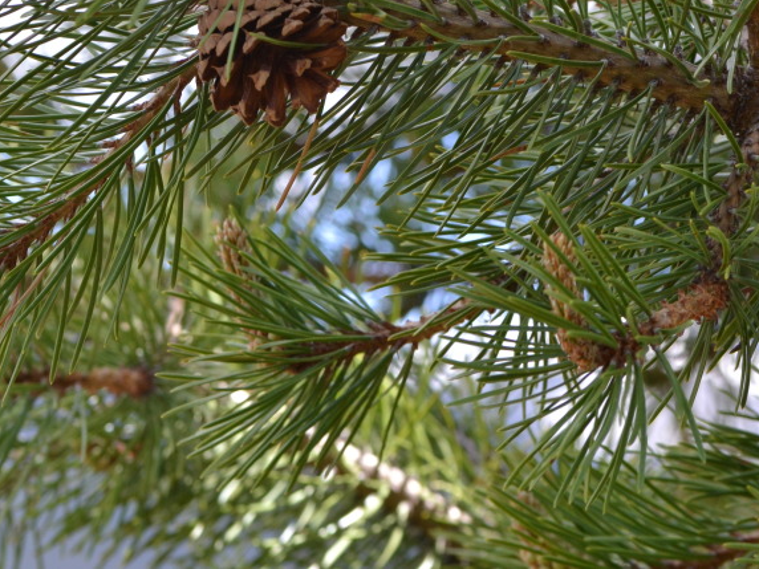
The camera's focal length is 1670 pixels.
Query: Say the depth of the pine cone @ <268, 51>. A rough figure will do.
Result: 17 in
